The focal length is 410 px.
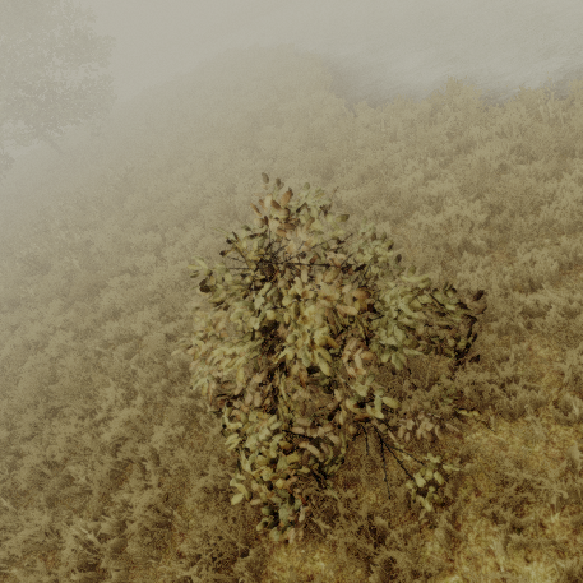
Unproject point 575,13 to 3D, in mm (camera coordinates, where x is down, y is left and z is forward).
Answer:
(-7635, -7799, 10552)

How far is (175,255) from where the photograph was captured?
8.88 meters

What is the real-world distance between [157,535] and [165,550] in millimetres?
182

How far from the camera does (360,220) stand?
7060 millimetres

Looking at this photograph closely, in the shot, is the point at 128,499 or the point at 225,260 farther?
the point at 225,260

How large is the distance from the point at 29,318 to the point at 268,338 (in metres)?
8.72

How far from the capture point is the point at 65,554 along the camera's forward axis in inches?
187

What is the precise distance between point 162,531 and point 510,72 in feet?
37.7

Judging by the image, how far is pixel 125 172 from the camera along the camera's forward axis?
15815mm

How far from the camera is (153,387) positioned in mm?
6227

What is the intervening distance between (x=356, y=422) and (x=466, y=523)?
1.42 metres

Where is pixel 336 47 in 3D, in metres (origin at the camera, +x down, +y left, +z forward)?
(-11.50, -2.11, 18.58)

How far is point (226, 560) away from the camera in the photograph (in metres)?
4.30

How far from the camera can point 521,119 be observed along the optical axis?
6.69 metres

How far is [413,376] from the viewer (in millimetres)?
4588

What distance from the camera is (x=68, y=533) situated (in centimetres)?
474

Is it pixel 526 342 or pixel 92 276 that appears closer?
pixel 526 342

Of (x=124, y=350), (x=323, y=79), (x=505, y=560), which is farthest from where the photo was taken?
(x=323, y=79)

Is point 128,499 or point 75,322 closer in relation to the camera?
point 128,499

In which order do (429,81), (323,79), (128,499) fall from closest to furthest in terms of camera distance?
1. (128,499)
2. (429,81)
3. (323,79)

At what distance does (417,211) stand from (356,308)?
455 cm

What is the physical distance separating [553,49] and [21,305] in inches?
603

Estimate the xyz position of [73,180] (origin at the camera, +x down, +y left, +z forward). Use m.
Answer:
(-5.03, 9.76, 18.42)
